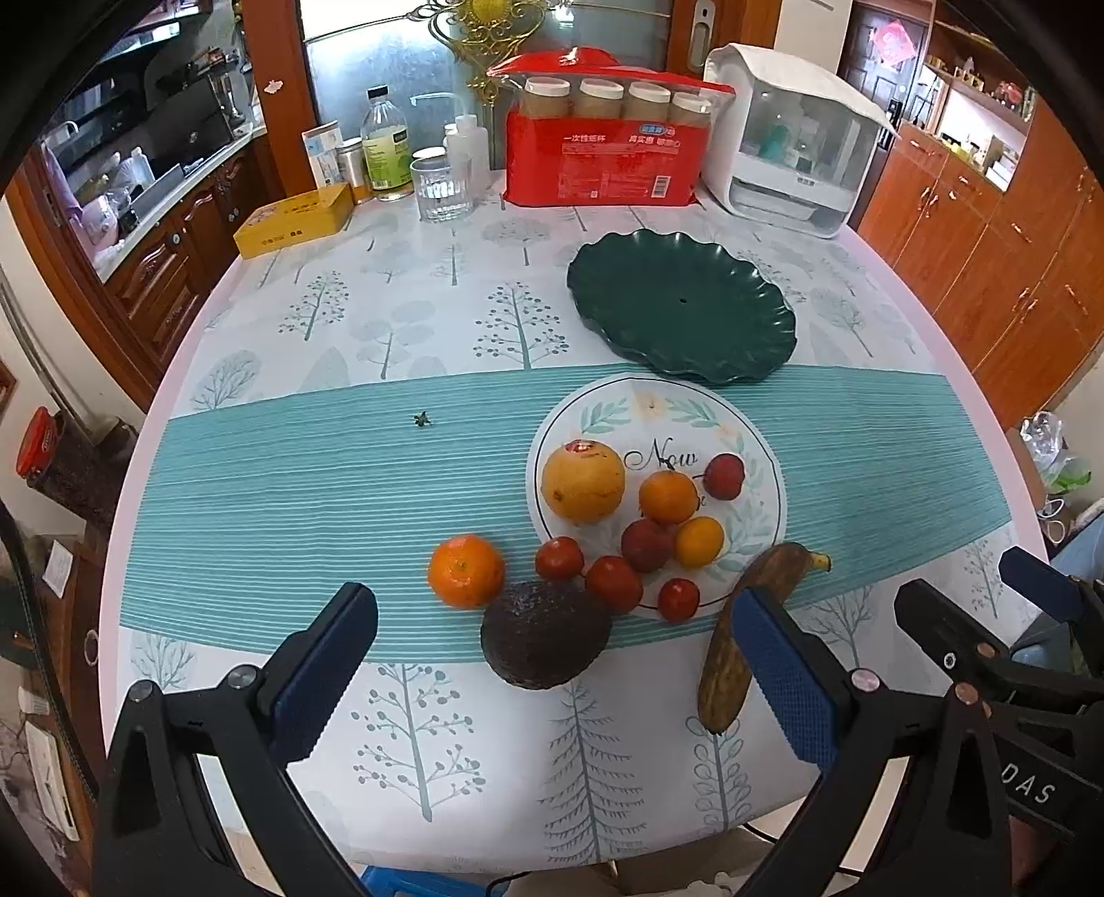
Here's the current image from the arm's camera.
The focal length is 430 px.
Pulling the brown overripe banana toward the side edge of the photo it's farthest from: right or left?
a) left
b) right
a
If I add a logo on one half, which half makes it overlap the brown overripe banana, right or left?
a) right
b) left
a
